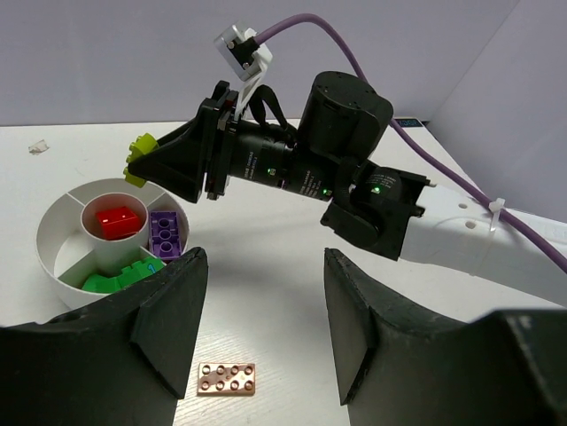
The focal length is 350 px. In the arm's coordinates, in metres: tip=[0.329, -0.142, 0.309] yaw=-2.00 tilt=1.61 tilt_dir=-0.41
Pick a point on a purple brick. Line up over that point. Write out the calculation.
Purple brick: pixel (164, 231)
Going straight down, the gripper lands at: (192, 413)
Offset right in the picture ≈ -0.068 m
Offset up in the picture ≈ 0.160 m
Picture right, in the arm's axes = (cos(yaw), sin(yaw)) = (cos(-2.00), sin(-2.00)) = (-0.416, -0.909)
Picture up, in the arm's axes = (-sin(yaw), cos(yaw)) = (0.909, -0.416)
Move = offset right × picture right + offset up × picture up = -0.068 × (-0.416, -0.909) + 0.160 × (0.909, -0.416) = (0.174, -0.005) m
New position = tip + move = (0.329, -0.142) + (0.174, -0.005) = (0.503, -0.147) m
Distance to move = √(0.174² + (-0.005)²) = 0.174 m
Lined up before the move (within 0.02 m)? 0.174 ≥ 0.02, so no
